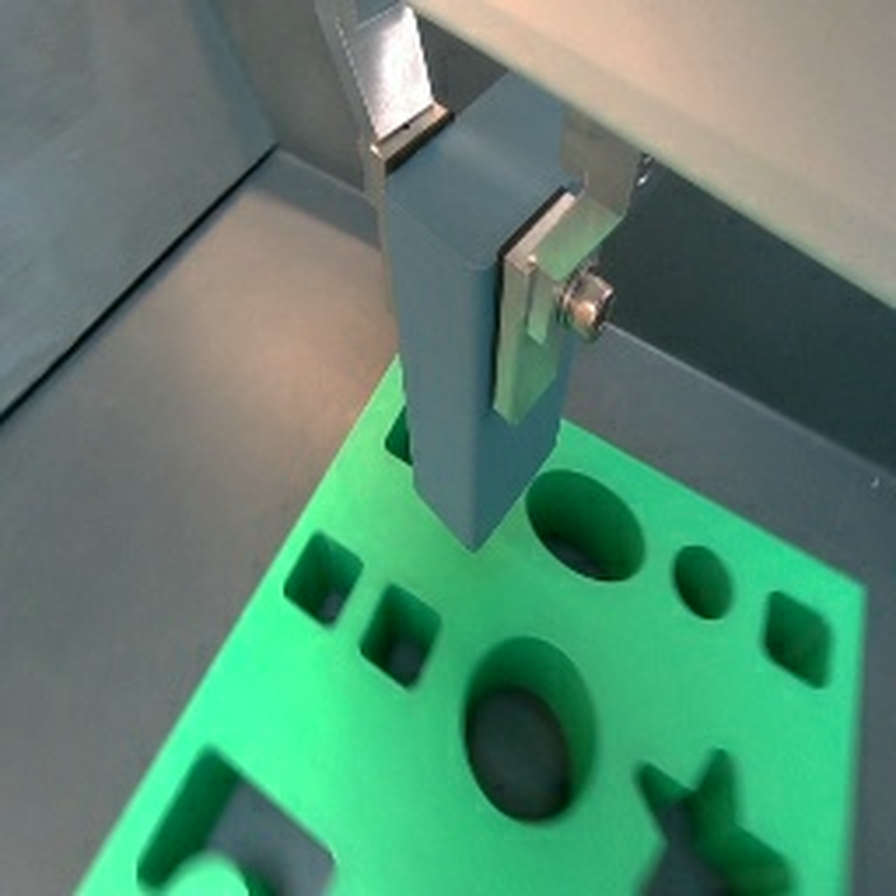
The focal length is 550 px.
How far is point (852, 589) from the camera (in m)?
0.23
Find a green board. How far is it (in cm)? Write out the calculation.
Pixel: (638, 652)
Edges: (236, 631), (859, 631)
Size in pixels = 859 - 236 = 623 px
True size: about 25.8 cm
Depth = focal length * true size / size in pixels = 550 * 25.8 / 623 = 22.8 cm
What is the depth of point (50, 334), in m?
0.34
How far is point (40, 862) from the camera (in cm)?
22.9
